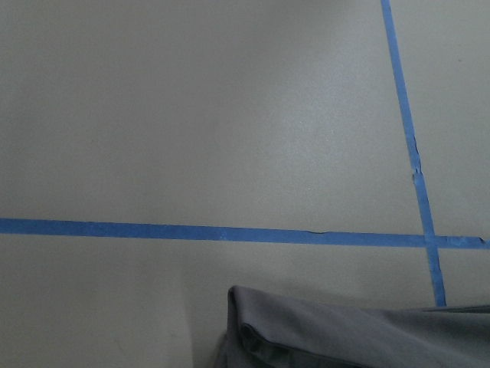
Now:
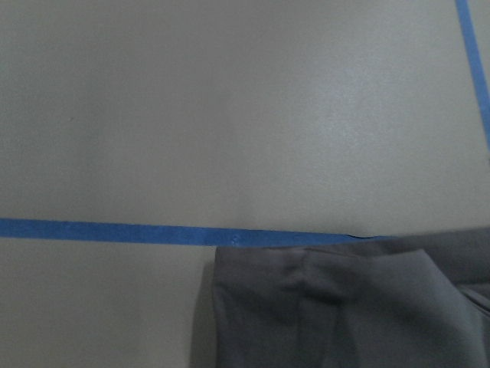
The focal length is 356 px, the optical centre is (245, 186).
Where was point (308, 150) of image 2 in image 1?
[278, 167]
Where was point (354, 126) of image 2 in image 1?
[312, 149]
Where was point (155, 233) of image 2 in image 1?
[161, 230]
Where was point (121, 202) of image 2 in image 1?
[134, 206]
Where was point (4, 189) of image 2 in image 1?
[39, 196]
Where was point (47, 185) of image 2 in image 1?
[74, 193]
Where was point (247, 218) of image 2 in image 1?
[232, 218]
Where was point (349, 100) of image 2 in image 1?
[308, 129]
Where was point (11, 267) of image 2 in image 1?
[47, 258]
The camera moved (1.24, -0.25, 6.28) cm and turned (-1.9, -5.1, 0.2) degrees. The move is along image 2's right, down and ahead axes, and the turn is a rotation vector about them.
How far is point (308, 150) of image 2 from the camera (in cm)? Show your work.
Match in image 1: (278, 167)
Lens distortion: small
Corrected for the turn = (278, 167) rotated by (1.9, 5.1, -0.2) degrees = (310, 155)
Disparity in y = 155 - 150 = 5 px, too small to triangulate
Depth ~ 21.8 cm
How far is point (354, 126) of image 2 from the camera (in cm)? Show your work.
Match in image 1: (312, 149)
Lens distortion: small
Corrected for the turn = (312, 149) rotated by (1.9, 5.1, -0.2) degrees = (346, 136)
Disparity in y = 136 - 126 = 10 px
Pixels from centre = 136 - 186 = -50 px
Depth = (focal length * move down - pixels from centre * move ahead) / disparity = (356 * (-0.25) - (-50) * 6.28) / 10 = (-89 - (-314)) / 10 = 225 / 10 = 22.5 cm
